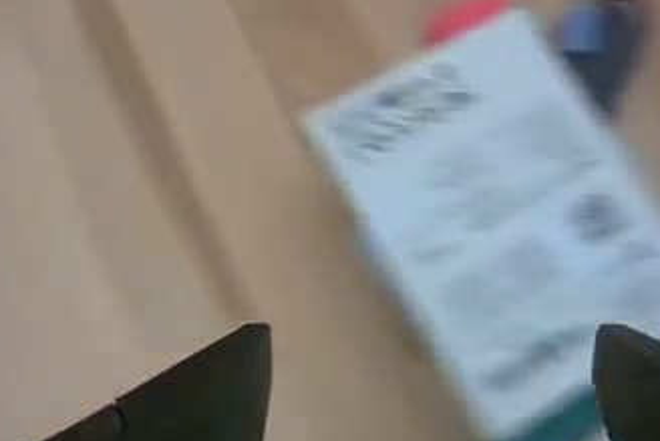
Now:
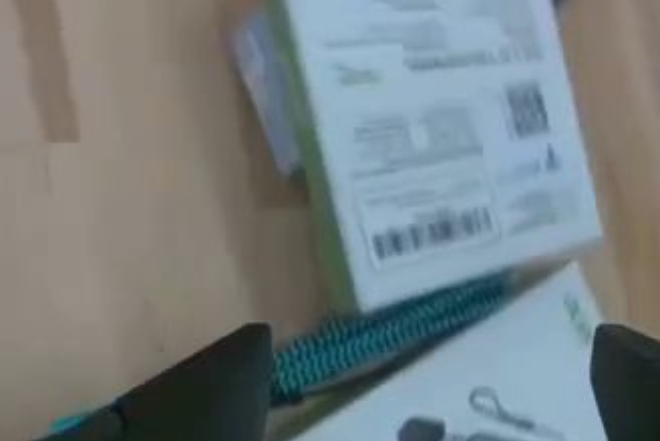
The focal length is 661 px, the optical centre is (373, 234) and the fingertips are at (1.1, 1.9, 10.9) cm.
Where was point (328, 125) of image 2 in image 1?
[423, 302]
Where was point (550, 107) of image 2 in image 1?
[622, 205]
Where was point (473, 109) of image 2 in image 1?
[544, 238]
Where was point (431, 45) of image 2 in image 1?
[490, 202]
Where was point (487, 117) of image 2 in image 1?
[559, 239]
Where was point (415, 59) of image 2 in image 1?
[478, 220]
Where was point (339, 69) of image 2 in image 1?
[416, 256]
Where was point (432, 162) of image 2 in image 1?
[522, 298]
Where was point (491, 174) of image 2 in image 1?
[579, 286]
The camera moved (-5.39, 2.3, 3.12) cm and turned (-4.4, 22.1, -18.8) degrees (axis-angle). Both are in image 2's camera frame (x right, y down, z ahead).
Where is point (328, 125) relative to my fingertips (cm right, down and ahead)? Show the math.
Same point in image 1: (423, 302)
Lens distortion: small
Corrected for the turn = (423, 302) rotated by (4.4, -22.1, 18.8) degrees = (148, 223)
Shift in x = 148 - 328 = -180 px
Pixels from centre = 148 - 373 = -225 px
Depth = (focal length · move right - pixels from centre · move ahead) / shift = (661 · (-5.39) - (-225) · 3.12) / (-180) = (-3562.79 - (-702)) / (-180) = -2860.79 / (-180) = 15.9 cm
Right of the camera = (x - centre x) · depth / focal length = (328 - 373) · 15.9 / 661 = -1.1 cm
Down from the camera = (y - centre y) · depth / focal length = (125 - 234) · 15.9 / 661 = -2.6 cm
From the fingertips = (right, down, depth) - fingertips = (-1.1, -2.6, 15.9) - (1.1, 1.9, 10.9) = (-2.2, -4.5, 5.0) cm
Between the fingers? no
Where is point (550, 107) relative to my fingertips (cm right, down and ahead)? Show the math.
Same point in image 1: (622, 205)
Lens distortion: small
Corrected for the turn = (622, 205) rotated by (4.4, -22.1, 18.8) degrees = (365, 194)
Shift in x = 365 - 550 = -185 px
Pixels from centre = 365 - 373 = -8 px
Depth = (focal length · move right - pixels from centre · move ahead) / shift = (661 · (-5.39) - (-8) · 3.12) / (-185) = (-3562.79 - (-24.96)) / (-185) = -3537.83 / (-185) = 19.1 cm
Right of the camera = (x - centre x) · depth / focal length = (550 - 373) · 19.1 / 661 = 5.1 cm
Down from the camera = (y - centre y) · depth / focal length = (107 - 234) · 19.1 / 661 = -3.7 cm
From the fingertips = (right, down, depth) - fingertips = (5.1, -3.7, 19.1) - (1.1, 1.9, 10.9) = (4.0, -5.6, 8.2) cm
Between the fingers? no
